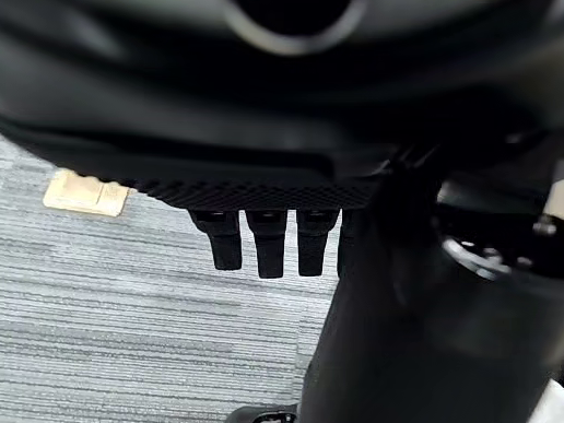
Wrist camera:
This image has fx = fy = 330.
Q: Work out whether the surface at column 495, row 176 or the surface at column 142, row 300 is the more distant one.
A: The surface at column 142, row 300 is further away.
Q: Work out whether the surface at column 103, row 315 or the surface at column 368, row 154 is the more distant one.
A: The surface at column 103, row 315 is further away.
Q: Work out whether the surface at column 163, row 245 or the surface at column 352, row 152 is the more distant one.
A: The surface at column 163, row 245 is further away.
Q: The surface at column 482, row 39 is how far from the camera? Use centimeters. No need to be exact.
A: About 5 centimetres.
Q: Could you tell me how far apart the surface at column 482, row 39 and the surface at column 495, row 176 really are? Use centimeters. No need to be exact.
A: Best guess: 3 centimetres.
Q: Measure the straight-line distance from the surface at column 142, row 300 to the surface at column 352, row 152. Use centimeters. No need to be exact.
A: 68 centimetres
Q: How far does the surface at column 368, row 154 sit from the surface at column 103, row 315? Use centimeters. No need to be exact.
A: It comes to 70 centimetres.
